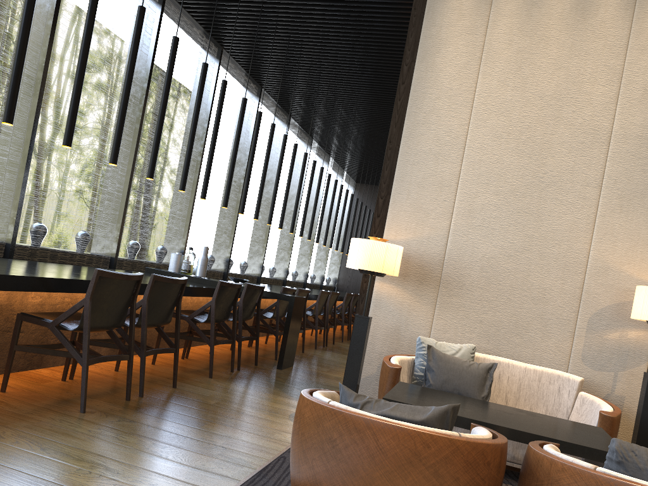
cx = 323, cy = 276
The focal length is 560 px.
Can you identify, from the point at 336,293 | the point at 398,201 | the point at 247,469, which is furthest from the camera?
the point at 336,293

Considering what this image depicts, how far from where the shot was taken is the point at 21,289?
3.26 metres

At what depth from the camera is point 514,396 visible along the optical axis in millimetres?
3732

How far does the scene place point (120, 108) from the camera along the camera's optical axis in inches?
173

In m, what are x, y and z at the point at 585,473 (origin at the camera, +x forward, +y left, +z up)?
(1.69, -0.79, -0.60)

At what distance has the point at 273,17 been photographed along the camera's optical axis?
21.9ft

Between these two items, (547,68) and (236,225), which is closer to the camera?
(547,68)

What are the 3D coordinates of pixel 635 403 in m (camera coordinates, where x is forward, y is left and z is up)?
(3.74, -2.08, -0.85)

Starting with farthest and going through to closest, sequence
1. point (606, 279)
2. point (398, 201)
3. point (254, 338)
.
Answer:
point (254, 338)
point (398, 201)
point (606, 279)

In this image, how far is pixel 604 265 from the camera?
3834 millimetres

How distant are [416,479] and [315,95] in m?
8.32

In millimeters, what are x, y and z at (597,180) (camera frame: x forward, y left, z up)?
(3875, -1893, 661)

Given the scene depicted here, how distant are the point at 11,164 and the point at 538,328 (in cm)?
469

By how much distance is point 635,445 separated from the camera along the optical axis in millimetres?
1691

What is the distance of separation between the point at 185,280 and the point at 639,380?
321 centimetres

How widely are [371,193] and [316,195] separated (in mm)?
7222

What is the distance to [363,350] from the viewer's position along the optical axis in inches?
154

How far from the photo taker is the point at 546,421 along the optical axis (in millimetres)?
2735

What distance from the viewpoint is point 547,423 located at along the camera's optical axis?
2.68m

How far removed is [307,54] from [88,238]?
3.82 metres

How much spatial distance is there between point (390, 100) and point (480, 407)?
23.0ft

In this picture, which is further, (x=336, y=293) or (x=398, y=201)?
(x=336, y=293)

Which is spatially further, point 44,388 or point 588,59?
point 588,59
